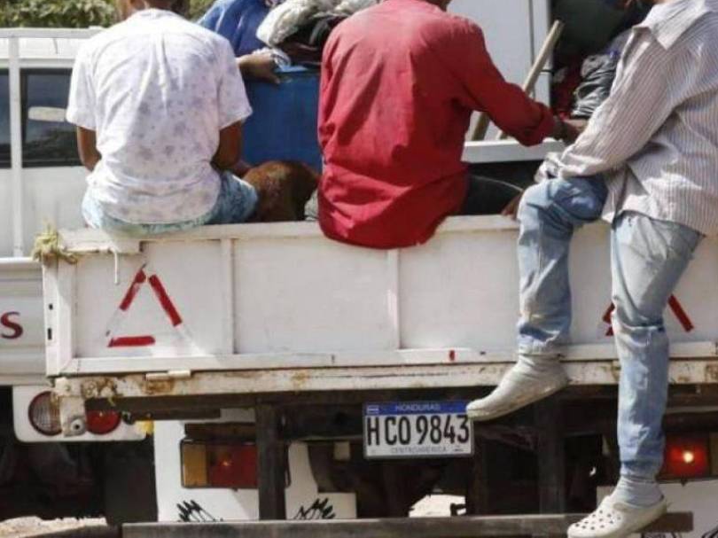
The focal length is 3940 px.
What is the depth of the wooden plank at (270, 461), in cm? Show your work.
Endpoints: (269, 403), (273, 520)
Physical span ≈ 33.6 cm
Span in pixels = √((273 - 269)² + (520 - 403)²) = 117 px
Distance = focal length · physical span / span in pixels = 3940 · 33.6 / 117 = 1131.5 cm
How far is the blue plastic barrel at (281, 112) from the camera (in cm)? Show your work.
Endpoints: (285, 67), (285, 161)
Physical span ≈ 30.7 cm
Span in pixels = 161 - 67 = 94 px
Distance = focal length · physical span / span in pixels = 3940 · 30.7 / 94 = 1286.8 cm
